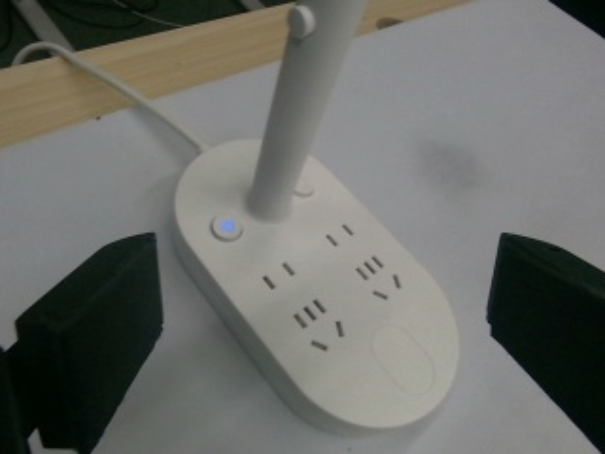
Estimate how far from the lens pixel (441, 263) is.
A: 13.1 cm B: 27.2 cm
B
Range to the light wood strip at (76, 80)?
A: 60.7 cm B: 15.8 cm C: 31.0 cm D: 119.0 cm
C
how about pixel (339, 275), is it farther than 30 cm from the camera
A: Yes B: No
B
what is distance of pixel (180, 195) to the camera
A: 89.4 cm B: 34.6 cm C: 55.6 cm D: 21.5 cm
D
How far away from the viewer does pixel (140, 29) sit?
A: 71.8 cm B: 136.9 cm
B
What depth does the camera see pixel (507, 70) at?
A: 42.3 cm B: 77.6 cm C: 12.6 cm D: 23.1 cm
A
